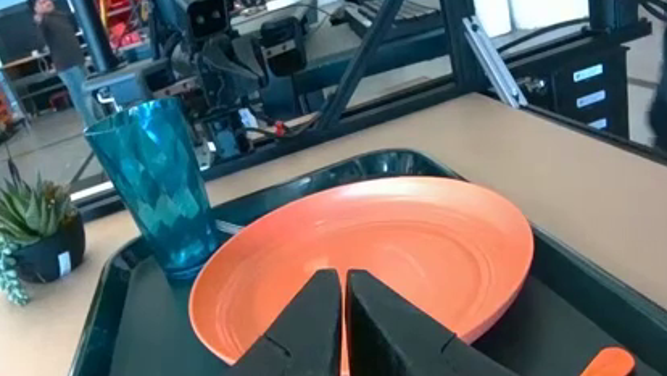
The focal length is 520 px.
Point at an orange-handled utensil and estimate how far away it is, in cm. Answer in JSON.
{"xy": [609, 367], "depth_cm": 28.7}
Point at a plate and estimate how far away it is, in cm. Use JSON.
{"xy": [427, 229], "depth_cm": 45.2}
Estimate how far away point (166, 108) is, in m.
0.494
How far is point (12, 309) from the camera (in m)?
0.601
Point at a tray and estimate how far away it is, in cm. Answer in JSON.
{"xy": [577, 313], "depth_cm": 33.3}
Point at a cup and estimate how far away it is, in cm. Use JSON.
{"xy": [140, 144], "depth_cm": 48.3}
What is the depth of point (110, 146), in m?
0.484
